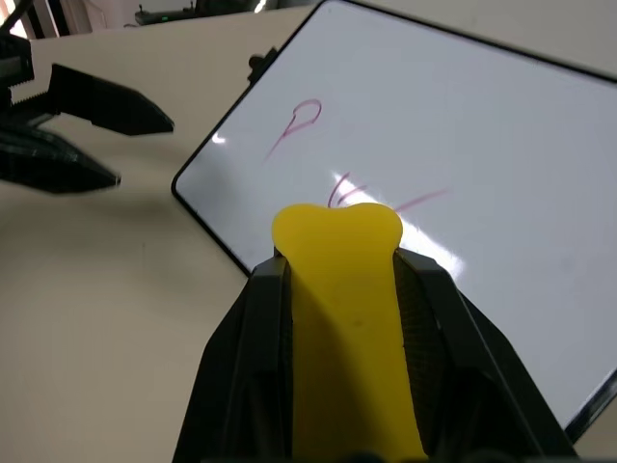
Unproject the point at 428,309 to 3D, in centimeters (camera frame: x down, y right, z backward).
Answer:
(1.5, 2.4, -7.2)

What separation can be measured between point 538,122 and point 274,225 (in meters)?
0.211

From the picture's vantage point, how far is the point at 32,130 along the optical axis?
0.177m

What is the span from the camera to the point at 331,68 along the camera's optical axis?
0.304m

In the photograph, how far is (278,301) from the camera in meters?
0.075

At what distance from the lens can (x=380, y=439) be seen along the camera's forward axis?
8.0 centimetres

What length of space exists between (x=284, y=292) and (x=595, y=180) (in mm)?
220

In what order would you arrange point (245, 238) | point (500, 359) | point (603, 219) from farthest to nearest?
point (245, 238) → point (603, 219) → point (500, 359)

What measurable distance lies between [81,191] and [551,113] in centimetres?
27.6

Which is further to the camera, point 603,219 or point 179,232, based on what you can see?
point 179,232

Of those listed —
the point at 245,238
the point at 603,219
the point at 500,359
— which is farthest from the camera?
the point at 245,238

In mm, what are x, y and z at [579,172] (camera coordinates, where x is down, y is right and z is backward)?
(-35, 161, -219)

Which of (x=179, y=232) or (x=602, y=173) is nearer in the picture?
(x=602, y=173)

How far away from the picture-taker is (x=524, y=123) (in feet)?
0.779

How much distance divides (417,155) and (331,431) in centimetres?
21.3

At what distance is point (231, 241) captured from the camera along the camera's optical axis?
0.967ft

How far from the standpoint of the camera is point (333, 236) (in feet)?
0.343

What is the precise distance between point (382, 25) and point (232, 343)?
30.2 cm

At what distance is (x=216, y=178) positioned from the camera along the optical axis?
0.321 metres

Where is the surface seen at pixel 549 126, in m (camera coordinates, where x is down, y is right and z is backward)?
(-0.065, 0.151, -0.232)

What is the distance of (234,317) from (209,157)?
277 millimetres

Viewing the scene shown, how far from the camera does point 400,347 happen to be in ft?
0.293

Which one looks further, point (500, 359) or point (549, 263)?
point (549, 263)
